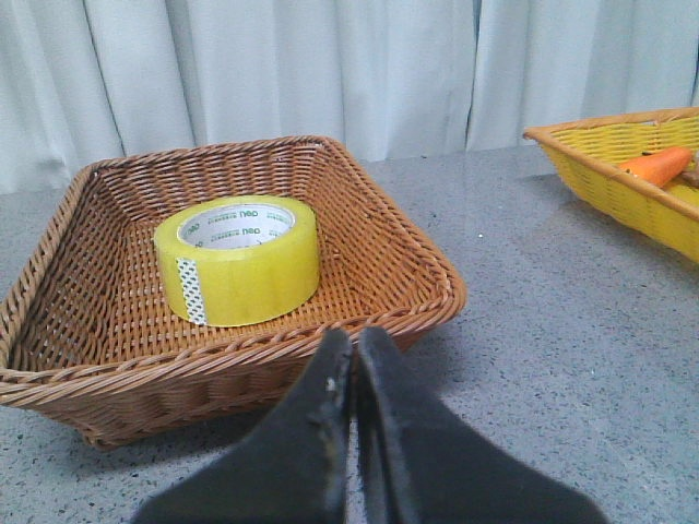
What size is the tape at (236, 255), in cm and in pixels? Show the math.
Actual size ~ 10.3 cm
Edges: (160, 268), (317, 253)
Size in pixels = sqrt((317 - 160)**2 + (268 - 253)**2) = 158 px
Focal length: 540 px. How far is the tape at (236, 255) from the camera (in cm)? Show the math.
Distance = focal length * actual size / size in pixels = 540 * 10.3 / 158 = 35.2 cm
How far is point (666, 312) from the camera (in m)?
0.376
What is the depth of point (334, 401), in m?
0.080
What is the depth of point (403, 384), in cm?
8.5
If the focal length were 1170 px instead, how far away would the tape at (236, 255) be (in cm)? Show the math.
Distance = focal length * actual size / size in pixels = 1170 * 10.3 / 158 = 76.3 cm
